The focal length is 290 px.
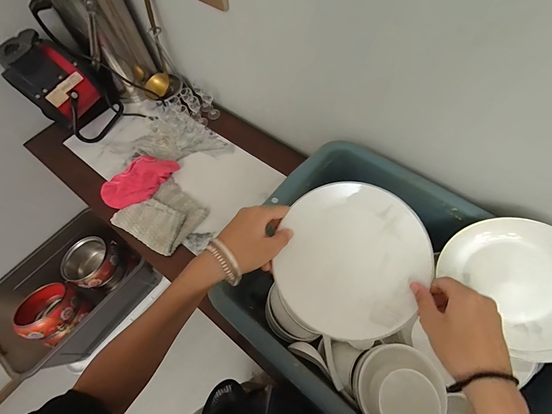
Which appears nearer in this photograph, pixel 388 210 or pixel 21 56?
pixel 388 210

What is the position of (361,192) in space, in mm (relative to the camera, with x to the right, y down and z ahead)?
(106, -18, 363)

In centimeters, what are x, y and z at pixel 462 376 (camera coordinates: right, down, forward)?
(15.3, 13.9, 23.9)

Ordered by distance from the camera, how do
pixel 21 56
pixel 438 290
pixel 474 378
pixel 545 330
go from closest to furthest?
pixel 474 378 < pixel 438 290 < pixel 545 330 < pixel 21 56

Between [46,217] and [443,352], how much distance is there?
1257mm

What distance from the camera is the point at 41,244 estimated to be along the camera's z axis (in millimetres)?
1063

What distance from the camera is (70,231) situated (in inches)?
44.16

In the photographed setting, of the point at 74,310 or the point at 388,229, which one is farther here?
the point at 74,310

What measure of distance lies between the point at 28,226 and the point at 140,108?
59.8 centimetres

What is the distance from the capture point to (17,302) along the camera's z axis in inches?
40.91

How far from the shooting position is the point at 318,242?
1.203 feet

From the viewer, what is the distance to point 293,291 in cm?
35.5

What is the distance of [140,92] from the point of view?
2.945 feet

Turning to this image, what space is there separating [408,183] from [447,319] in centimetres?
29.6

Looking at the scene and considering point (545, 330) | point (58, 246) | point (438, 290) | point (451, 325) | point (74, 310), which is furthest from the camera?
point (58, 246)

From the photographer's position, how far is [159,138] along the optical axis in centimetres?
80.0

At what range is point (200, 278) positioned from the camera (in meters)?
0.29

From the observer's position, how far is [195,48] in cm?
77.4

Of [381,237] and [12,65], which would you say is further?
[12,65]

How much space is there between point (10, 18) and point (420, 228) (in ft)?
3.22

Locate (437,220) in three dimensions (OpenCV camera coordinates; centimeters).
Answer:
(27.5, 2.2, 49.6)

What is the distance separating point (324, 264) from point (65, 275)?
1.10 m

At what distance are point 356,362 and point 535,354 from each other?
0.25 m
